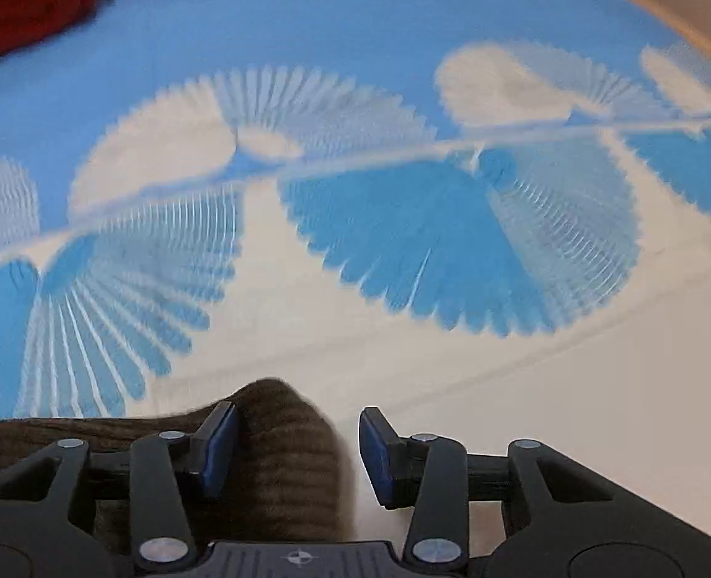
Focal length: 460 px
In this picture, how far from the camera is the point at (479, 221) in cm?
31.6 cm
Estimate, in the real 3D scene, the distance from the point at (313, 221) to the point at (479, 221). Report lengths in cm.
11.5 cm
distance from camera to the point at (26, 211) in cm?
32.2 cm
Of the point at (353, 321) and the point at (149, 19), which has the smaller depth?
the point at (353, 321)
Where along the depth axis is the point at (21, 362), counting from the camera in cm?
24.0 cm
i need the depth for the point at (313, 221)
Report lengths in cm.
31.3 cm
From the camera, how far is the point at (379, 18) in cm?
53.1 cm
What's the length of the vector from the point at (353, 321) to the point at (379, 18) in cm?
45.5 cm
